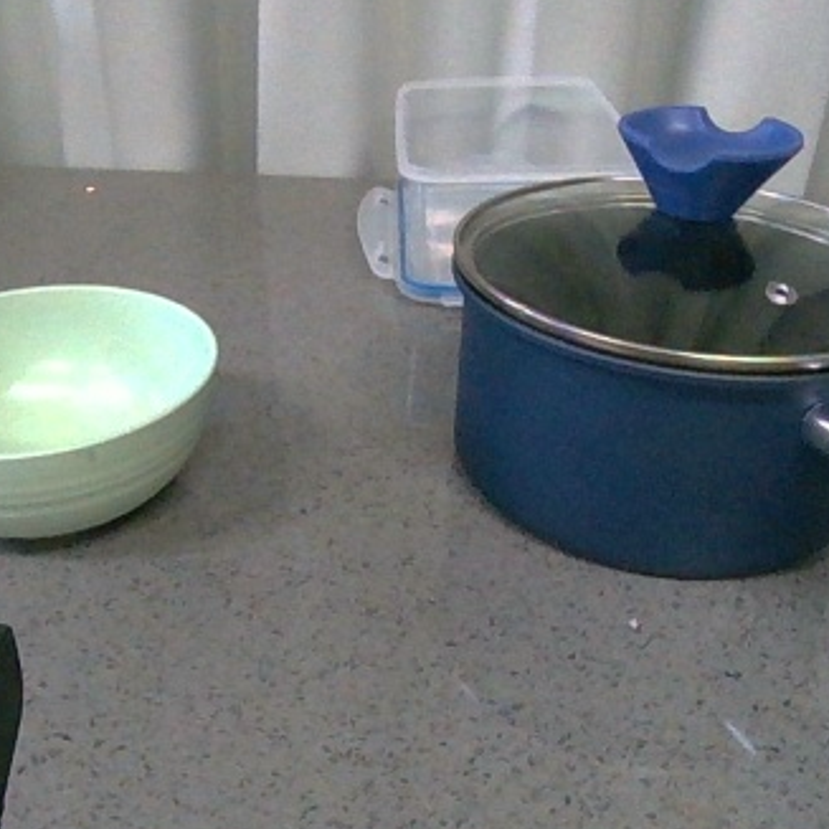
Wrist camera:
Turn this photo upside down. Is the gripper then to the right or left of the handle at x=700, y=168?
Answer: right
Pushing the handle from its left side in the image, would it travel toward the edge or the middle of the photo?
Answer: the edge
